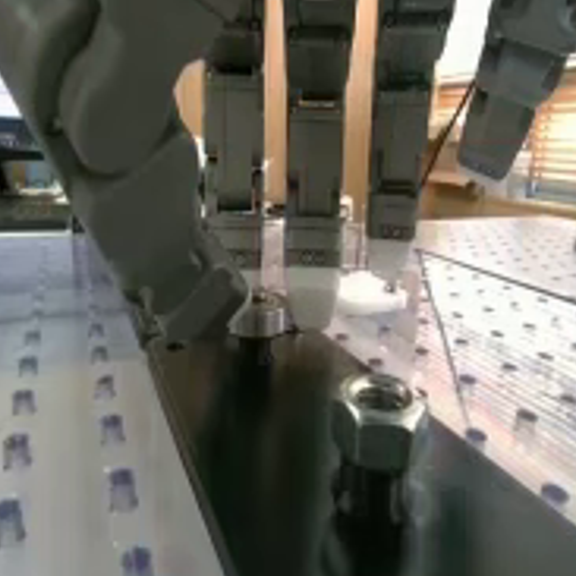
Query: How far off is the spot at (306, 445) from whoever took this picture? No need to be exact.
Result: It's about 11 cm away.
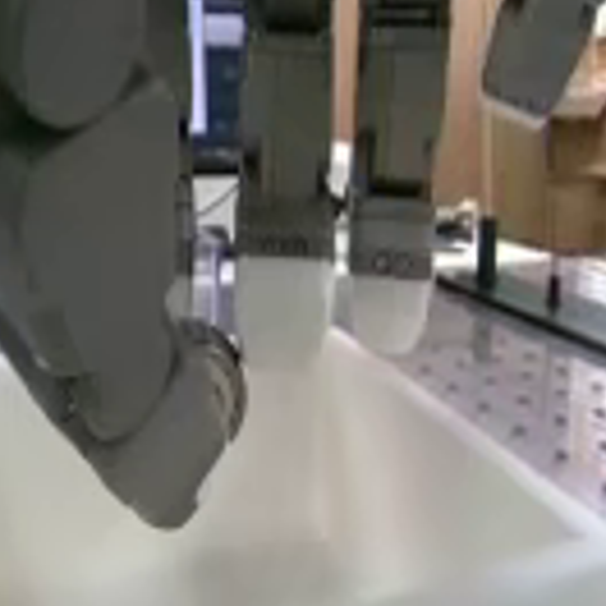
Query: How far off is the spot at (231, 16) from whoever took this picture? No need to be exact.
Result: It's about 113 cm away.
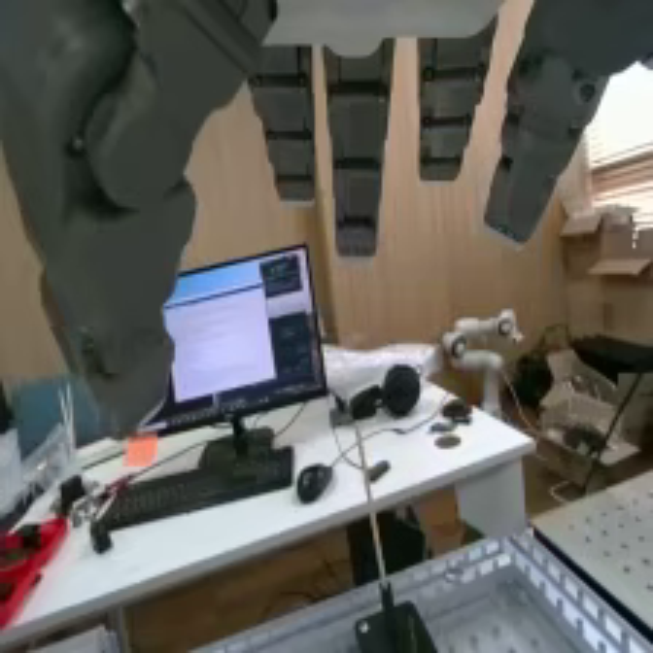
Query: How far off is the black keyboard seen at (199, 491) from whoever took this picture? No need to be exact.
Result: It's about 91 cm away.
